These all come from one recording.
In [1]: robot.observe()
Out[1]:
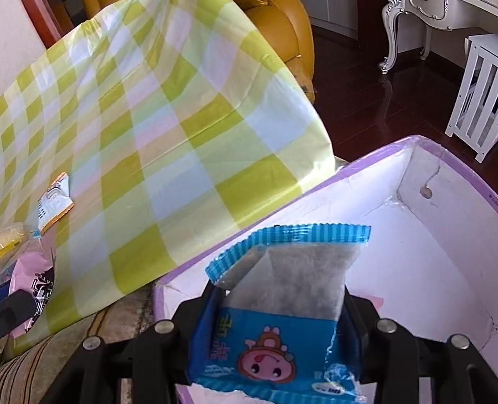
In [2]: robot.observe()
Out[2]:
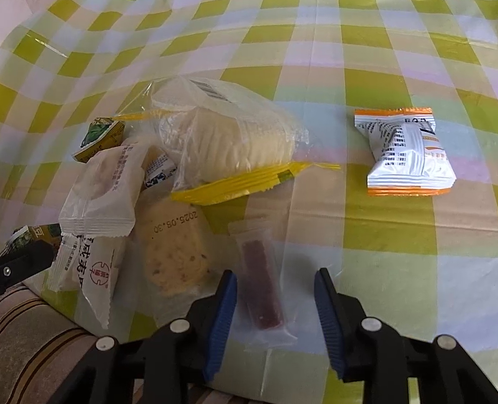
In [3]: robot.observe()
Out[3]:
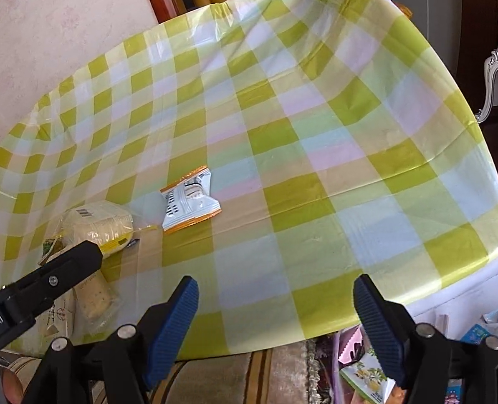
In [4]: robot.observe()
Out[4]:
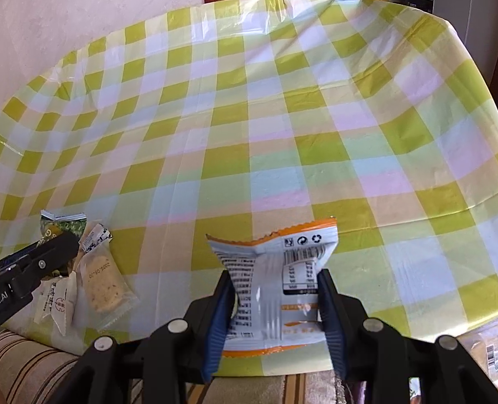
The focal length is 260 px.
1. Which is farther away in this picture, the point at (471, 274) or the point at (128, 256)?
the point at (128, 256)
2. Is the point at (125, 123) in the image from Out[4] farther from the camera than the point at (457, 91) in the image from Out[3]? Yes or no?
yes
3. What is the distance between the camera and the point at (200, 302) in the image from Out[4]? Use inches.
3.7 inches
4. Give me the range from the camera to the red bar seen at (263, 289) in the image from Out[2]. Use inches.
4.8 inches
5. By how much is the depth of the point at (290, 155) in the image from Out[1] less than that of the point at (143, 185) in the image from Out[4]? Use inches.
3.8 inches
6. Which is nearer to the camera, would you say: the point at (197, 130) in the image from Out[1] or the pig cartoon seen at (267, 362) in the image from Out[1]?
the pig cartoon seen at (267, 362) in the image from Out[1]
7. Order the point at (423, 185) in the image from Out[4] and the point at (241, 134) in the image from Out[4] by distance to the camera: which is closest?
the point at (423, 185) in the image from Out[4]
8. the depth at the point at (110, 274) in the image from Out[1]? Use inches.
7.5 inches
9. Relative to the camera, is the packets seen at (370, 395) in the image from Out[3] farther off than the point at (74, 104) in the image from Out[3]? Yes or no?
no
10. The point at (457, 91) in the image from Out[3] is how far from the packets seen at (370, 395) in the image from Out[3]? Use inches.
12.0 inches
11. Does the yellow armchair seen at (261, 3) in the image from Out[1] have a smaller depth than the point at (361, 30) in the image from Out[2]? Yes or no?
no
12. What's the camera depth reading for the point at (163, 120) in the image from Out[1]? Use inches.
11.3 inches
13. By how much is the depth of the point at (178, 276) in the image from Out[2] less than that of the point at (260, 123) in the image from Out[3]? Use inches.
8.3 inches
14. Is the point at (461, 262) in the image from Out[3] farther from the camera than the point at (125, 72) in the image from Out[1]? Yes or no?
no
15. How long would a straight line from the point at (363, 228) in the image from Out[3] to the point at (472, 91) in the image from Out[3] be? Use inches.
62.8 inches
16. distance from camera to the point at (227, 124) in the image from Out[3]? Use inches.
14.1 inches
